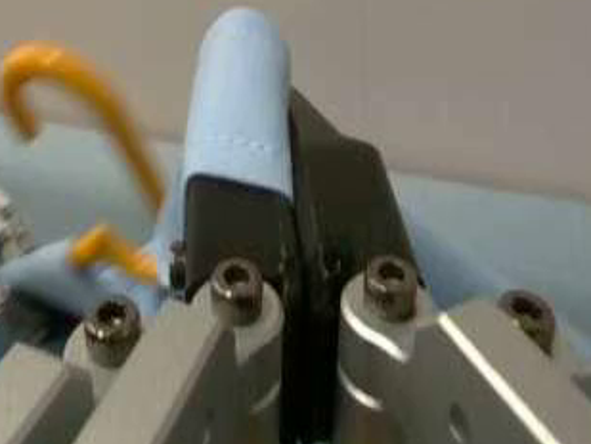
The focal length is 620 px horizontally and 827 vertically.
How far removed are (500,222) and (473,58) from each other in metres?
0.13

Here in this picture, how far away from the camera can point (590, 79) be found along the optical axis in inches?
24.54

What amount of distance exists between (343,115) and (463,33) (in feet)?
0.52

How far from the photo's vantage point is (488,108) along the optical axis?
678mm

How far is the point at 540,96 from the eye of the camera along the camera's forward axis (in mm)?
650

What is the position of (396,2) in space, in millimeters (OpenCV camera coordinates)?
(108, -178, 674)

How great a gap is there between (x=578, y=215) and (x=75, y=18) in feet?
2.27

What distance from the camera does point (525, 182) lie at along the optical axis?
2.273 ft

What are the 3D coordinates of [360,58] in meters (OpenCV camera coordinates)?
(0.073, -0.142, 0.719)

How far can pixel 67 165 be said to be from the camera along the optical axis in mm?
918

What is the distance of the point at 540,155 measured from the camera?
2.211 feet

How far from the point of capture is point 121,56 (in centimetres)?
87.8

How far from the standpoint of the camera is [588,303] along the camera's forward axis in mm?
614

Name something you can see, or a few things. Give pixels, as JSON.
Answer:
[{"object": "shirt", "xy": [240, 123]}]
